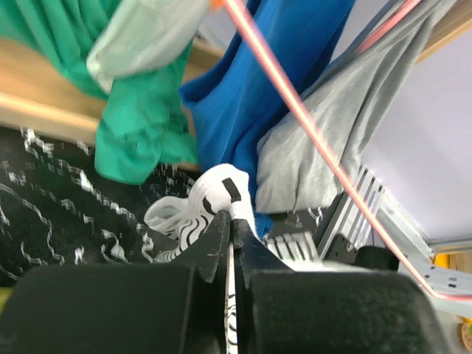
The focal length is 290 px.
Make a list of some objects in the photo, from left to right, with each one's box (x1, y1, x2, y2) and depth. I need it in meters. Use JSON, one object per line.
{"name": "green cloth", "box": [0, 0, 197, 184], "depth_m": 0.387}
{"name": "wooden board", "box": [0, 0, 472, 145], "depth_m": 0.407}
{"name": "blue cloth", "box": [181, 0, 355, 237], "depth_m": 0.290}
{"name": "gray cloth", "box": [256, 0, 456, 213], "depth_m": 0.412}

